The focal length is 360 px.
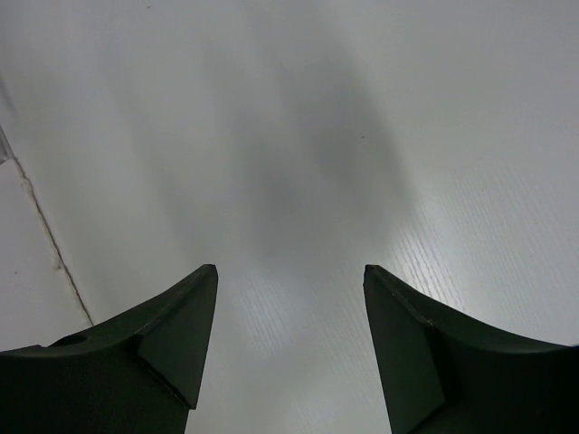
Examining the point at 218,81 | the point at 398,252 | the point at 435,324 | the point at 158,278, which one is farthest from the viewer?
the point at 158,278

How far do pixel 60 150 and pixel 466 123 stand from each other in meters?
0.39

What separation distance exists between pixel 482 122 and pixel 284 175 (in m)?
0.17

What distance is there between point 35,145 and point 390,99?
358mm

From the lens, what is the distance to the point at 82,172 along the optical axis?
1.176 ft

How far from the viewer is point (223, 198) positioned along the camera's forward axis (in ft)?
1.08

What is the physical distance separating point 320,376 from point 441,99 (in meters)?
0.26

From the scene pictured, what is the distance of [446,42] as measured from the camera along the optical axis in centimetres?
27.8

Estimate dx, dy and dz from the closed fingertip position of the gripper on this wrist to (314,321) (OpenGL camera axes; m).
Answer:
(0.019, -0.068, -0.171)

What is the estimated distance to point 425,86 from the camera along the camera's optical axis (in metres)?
0.28

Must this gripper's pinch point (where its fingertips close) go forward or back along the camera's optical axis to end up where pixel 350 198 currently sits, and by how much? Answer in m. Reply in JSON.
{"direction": "forward", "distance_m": 0.155}

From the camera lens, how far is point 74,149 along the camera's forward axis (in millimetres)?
358

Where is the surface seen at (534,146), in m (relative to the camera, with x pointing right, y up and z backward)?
(0.183, 0.057, -0.271)

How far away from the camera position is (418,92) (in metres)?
0.29

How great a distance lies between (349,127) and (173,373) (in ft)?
0.82

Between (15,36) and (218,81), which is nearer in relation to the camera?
(218,81)

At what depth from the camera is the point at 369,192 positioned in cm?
30.0

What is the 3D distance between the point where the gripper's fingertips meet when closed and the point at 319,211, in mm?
166

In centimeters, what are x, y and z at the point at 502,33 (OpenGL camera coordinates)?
(15.8, 14.4, -26.9)

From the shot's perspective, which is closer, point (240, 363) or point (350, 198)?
point (350, 198)

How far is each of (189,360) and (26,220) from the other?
14.45 inches

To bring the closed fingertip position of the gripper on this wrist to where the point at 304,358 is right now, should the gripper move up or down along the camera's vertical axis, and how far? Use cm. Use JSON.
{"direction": "down", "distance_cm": 10.4}

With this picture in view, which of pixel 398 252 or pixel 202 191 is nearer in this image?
pixel 398 252

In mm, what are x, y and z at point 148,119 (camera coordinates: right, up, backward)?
(-140, 97, -338)

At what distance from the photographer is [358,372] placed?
31.6cm

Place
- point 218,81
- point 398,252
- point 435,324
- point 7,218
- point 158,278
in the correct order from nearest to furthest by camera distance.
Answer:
point 435,324 < point 398,252 < point 218,81 < point 158,278 < point 7,218

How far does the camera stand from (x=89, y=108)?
35.0 cm
